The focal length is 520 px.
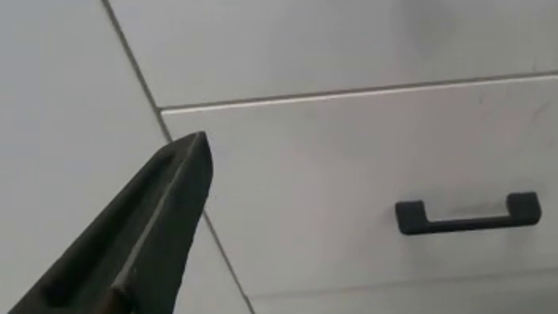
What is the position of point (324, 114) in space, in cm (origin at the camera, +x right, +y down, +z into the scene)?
(2.9, -2.6, 31.8)

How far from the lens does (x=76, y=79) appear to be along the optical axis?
306 millimetres

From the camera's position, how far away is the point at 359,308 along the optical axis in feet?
1.651

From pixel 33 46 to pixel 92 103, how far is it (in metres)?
0.042

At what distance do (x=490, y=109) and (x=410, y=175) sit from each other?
0.076 m

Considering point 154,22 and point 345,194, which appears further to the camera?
point 345,194

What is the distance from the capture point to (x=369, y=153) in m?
0.342

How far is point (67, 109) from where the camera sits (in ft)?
1.059

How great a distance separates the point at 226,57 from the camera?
0.290 m

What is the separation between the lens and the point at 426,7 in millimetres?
261

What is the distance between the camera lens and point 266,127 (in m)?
0.327

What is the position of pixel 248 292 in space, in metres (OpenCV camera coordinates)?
(-0.025, 0.124, 0.479)

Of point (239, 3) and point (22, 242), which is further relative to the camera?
point (22, 242)

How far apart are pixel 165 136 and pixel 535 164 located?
251 mm

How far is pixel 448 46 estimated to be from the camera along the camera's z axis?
0.910ft

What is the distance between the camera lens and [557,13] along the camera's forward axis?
0.848 feet

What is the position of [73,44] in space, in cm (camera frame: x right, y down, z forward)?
(-10.4, -5.8, 28.9)

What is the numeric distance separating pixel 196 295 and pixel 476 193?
268 millimetres

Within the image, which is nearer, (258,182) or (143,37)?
(143,37)

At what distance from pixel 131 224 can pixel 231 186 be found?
269 mm

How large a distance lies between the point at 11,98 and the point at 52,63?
1.52 inches
